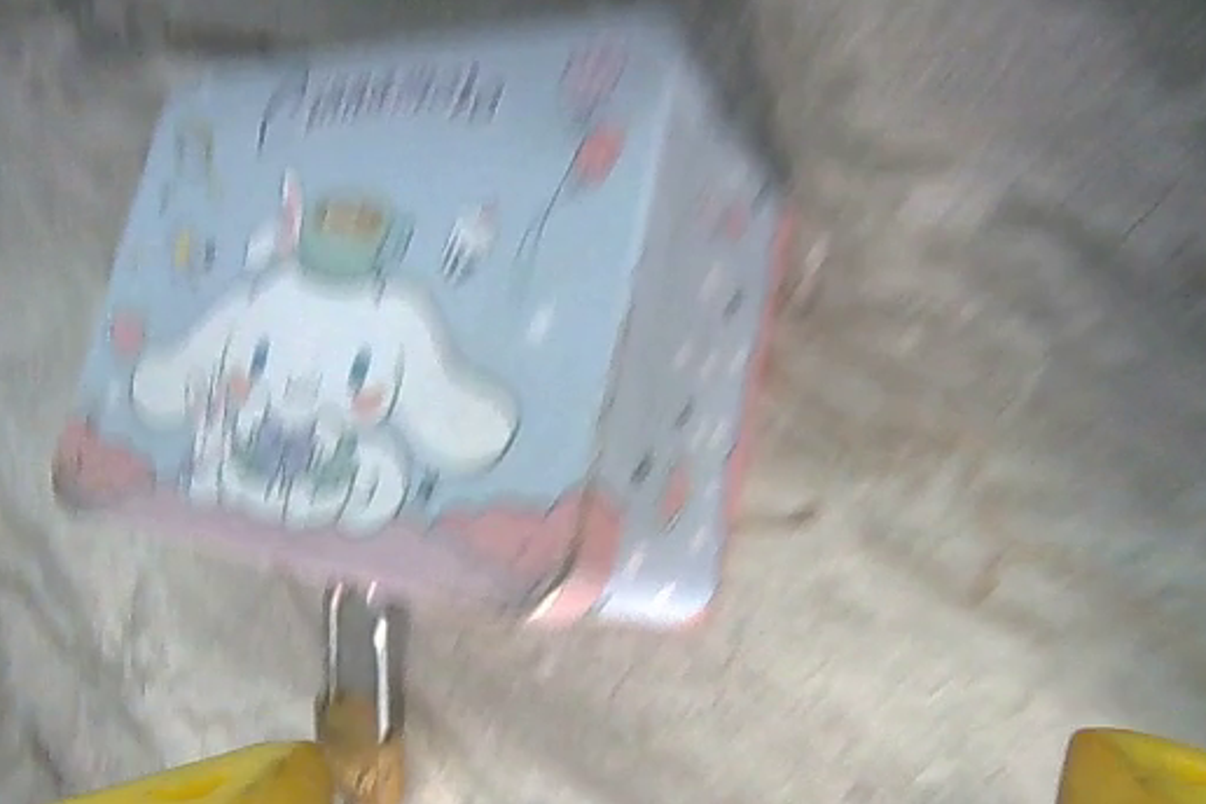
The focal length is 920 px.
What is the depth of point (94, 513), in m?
0.236
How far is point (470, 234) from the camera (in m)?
0.199
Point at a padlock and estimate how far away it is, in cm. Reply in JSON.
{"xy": [358, 751], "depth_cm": 24.9}
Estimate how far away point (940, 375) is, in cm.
22.3
